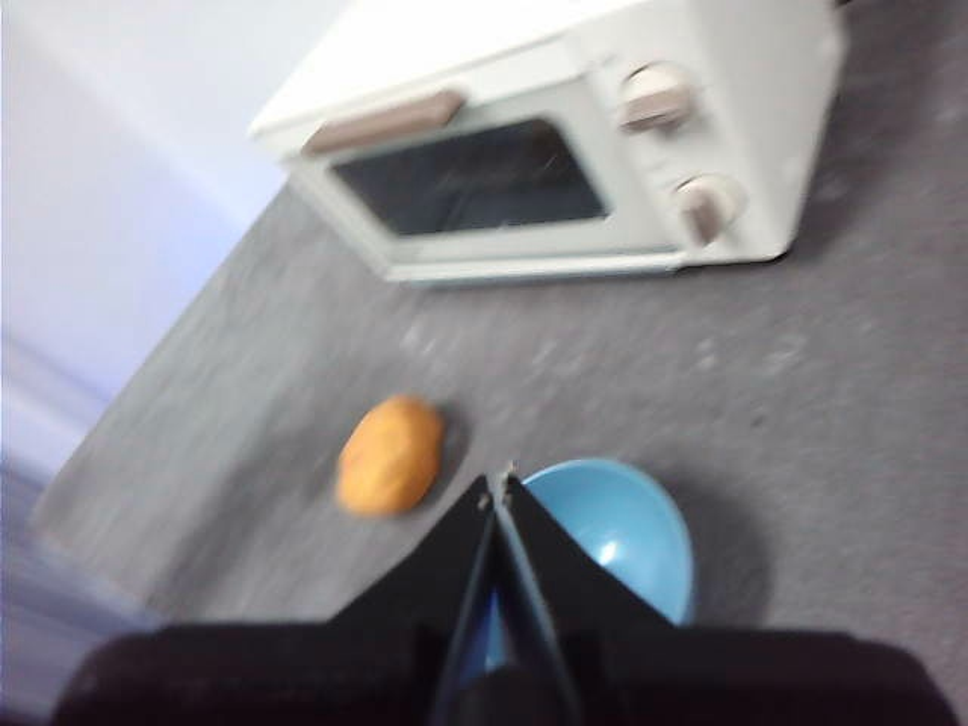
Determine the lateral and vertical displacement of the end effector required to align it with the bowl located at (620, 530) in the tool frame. Right: 0.069 metres; down: 0.150 metres
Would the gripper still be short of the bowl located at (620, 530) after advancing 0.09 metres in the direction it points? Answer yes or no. Yes
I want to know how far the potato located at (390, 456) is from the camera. About 0.457 metres
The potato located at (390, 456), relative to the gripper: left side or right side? Left
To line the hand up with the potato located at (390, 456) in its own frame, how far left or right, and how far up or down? Left: 0.070 metres; down: 0.153 metres
